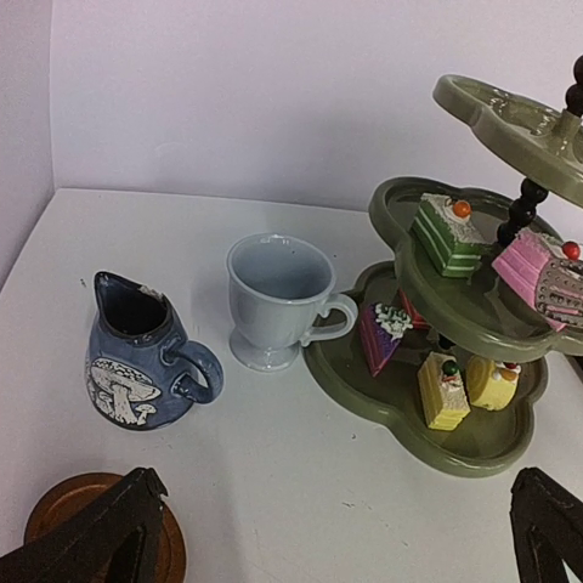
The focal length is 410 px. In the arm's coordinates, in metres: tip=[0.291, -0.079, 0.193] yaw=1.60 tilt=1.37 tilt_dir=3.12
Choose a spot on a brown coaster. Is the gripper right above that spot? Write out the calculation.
Brown coaster: at (60, 505)
Spot straight below the gripper: below the image
Offset right in the image ≈ -0.138 m
Offset up in the image ≈ 0.030 m
Image right, in the arm's axes = (cos(yaw), sin(yaw)) = (cos(1.60), sin(1.60)) = (-0.029, 1.000)
Image up, in the arm's axes = (-sin(yaw), cos(yaw)) = (-1.000, -0.029)
Move = offset right × image right + offset up × image up = -0.138 × (-0.029, 1.000) + 0.030 × (-1.000, -0.029) = (-0.026, -0.139) m
Goal = tip + move = (0.291, -0.079) + (-0.026, -0.139) = (0.265, -0.218) m
Length of the move = √((-0.026)² + (-0.139)²) = 0.141 m
Lined up (within 0.02 m)? 0.141 ≥ 0.02, so no
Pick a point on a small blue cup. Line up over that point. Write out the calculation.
Small blue cup: at (134, 352)
Spot straight below the gripper: below the image
Offset right in the image ≈ -0.104 m
Offset up in the image ≈ 0.125 m
Image right, in the arm's axes = (cos(yaw), sin(yaw)) = (cos(1.60), sin(1.60)) = (-0.029, 1.000)
Image up, in the arm's axes = (-sin(yaw), cos(yaw)) = (-1.000, -0.029)
Move = offset right × image right + offset up × image up = -0.104 × (-0.029, 1.000) + 0.125 × (-1.000, -0.029) = (-0.122, -0.108) m
Goal = tip + move = (0.291, -0.079) + (-0.122, -0.108) = (0.169, -0.187) m
Length of the move = √((-0.122)² + (-0.108)²) = 0.163 m
Lined up before moving (within 0.02 m)? 0.163 ≥ 0.02, so no
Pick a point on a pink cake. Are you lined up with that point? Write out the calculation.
Pink cake: at (524, 260)
Spot straight below the gripper: below the image
Offset right in the image ≈ 0.131 m
Offset up in the image ≈ 0.174 m
Image right, in the arm's axes = (cos(yaw), sin(yaw)) = (cos(1.60), sin(1.60)) = (-0.029, 1.000)
Image up, in the arm's axes = (-sin(yaw), cos(yaw)) = (-1.000, -0.029)
Move = offset right × image right + offset up × image up = 0.131 × (-0.029, 1.000) + 0.174 × (-1.000, -0.029) = (-0.178, 0.126) m
Goal = tip + move = (0.291, -0.079) + (-0.178, 0.126) = (0.113, 0.047) m
Length of the move = √((-0.178)² + 0.126²) = 0.218 m
Lined up (within 0.02 m)? 0.218 ≥ 0.02, so no
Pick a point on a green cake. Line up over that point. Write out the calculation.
Green cake: at (447, 235)
Spot straight below the gripper: below the image
Offset right in the image ≈ 0.086 m
Offset up in the image ≈ 0.208 m
Image right, in the arm's axes = (cos(yaw), sin(yaw)) = (cos(1.60), sin(1.60)) = (-0.029, 1.000)
Image up, in the arm's axes = (-sin(yaw), cos(yaw)) = (-1.000, -0.029)
Move = offset right × image right + offset up × image up = 0.086 × (-0.029, 1.000) + 0.208 × (-1.000, -0.029) = (-0.210, 0.080) m
Goal = tip + move = (0.291, -0.079) + (-0.210, 0.080) = (0.081, 0.001) m
Length of the move = √((-0.210)² + 0.080²) = 0.225 m
Lined up before moving (within 0.02 m)? 0.225 ≥ 0.02, so no
